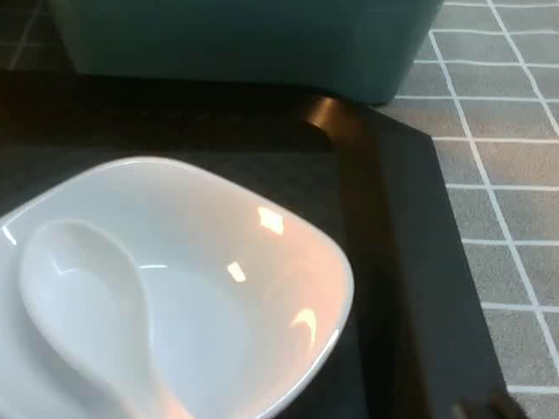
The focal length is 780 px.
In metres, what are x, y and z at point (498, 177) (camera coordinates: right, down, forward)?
(0.104, -0.015, 0.371)

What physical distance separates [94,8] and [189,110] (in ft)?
0.211

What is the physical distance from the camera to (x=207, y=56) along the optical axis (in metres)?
0.384

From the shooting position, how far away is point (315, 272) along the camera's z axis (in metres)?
0.268

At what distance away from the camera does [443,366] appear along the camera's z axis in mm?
235

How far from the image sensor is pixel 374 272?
0.950 feet

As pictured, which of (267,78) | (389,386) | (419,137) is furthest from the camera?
(267,78)

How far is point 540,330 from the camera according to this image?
0.968ft

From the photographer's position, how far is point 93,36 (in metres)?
0.372

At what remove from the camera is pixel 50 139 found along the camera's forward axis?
0.370m

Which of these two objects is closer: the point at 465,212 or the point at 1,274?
the point at 1,274

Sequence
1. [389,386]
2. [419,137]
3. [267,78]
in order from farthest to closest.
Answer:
[267,78]
[419,137]
[389,386]

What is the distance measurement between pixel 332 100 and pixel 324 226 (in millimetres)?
77

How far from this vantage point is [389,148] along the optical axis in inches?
12.80

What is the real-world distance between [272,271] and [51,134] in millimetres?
152

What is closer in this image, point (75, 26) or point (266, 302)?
point (266, 302)

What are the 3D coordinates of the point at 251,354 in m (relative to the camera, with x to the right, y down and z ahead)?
(-0.010, 0.050, 0.264)

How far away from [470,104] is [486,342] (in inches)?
8.15

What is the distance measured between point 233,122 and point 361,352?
0.154 m

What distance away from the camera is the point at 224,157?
14.45 inches

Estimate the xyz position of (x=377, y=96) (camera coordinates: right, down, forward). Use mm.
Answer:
(52, -59, 413)

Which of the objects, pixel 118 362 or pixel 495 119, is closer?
pixel 118 362

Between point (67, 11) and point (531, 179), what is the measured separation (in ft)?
0.752
